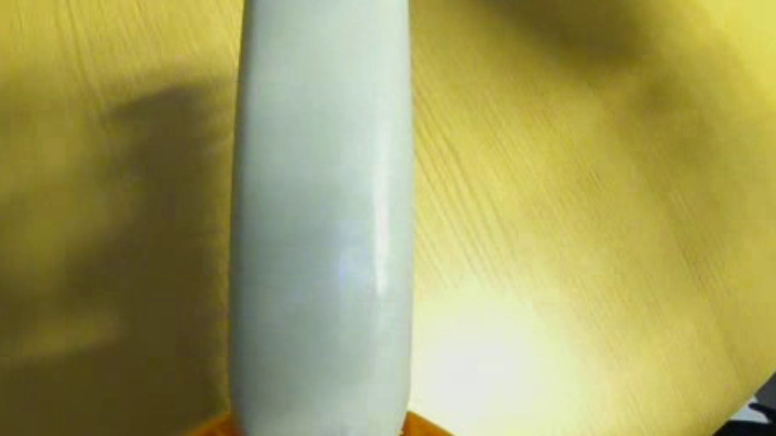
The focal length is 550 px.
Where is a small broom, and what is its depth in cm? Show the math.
Location: (320, 187)
Opposite edges: (230, 336), (411, 340)
Size in the image = sqrt((411 - 230)**2 + (340 - 336)**2) = 181 px
Physical size ~ 3.7 cm
Distance = focal length * physical size / size in the image = 550 * 3.7 / 181 = 11.2 cm
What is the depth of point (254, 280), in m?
0.105
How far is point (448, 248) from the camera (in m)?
0.234
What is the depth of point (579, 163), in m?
0.253
